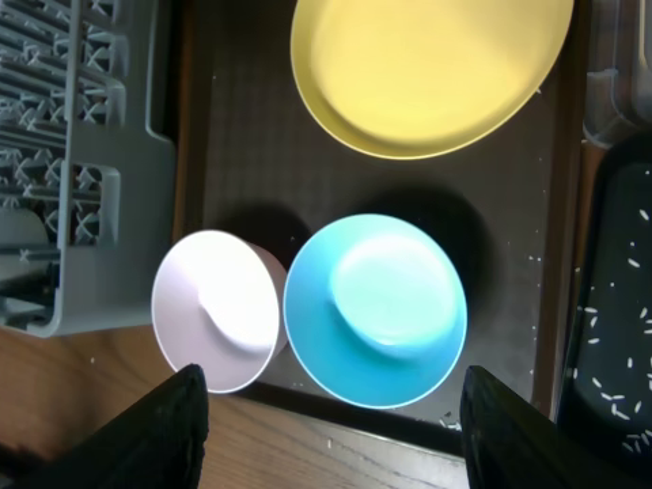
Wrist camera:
Could you estimate how far point [546, 213] is from the camera (cm)?
Answer:
I'd estimate 27.0cm.
farther from camera: point [182, 192] or point [611, 198]?
Answer:
Probably point [182, 192].
Need the closer of point [630, 404] and point [234, 107] to the camera.
Answer:
Looks like point [630, 404].
distance from camera to point [353, 268] (cm)?
Answer:
The depth is 31.9cm.
how far between point [611, 198] and point [353, 268]
(Unit: cm)
Answer:
Best guess: 16.7cm.
Is point [419, 383] out past 10cm from the camera? True or false?
Answer:
true
Measure how far point [182, 192] and point [419, 383] are from each other. (Unit: cm)
Answer:
Looks like 26.2cm.
